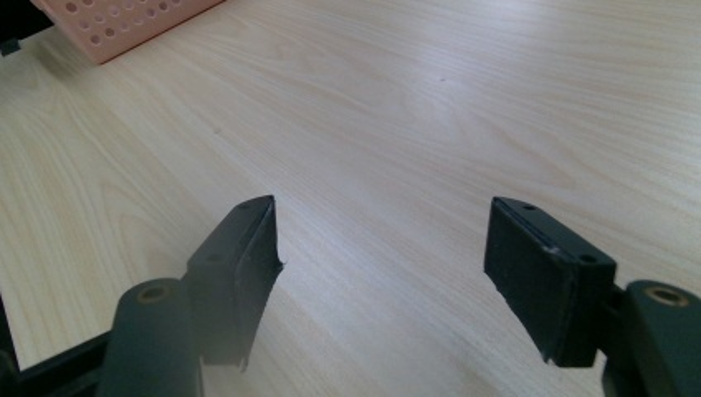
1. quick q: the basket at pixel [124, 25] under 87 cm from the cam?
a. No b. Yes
b. Yes
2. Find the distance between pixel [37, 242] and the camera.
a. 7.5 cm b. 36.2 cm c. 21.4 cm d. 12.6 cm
c. 21.4 cm
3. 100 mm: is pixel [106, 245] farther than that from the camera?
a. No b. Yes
b. Yes
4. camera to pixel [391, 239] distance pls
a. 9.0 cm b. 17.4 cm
b. 17.4 cm
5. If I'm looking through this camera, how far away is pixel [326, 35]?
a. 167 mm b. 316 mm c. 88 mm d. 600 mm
b. 316 mm
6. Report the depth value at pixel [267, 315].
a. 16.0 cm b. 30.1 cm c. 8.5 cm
a. 16.0 cm
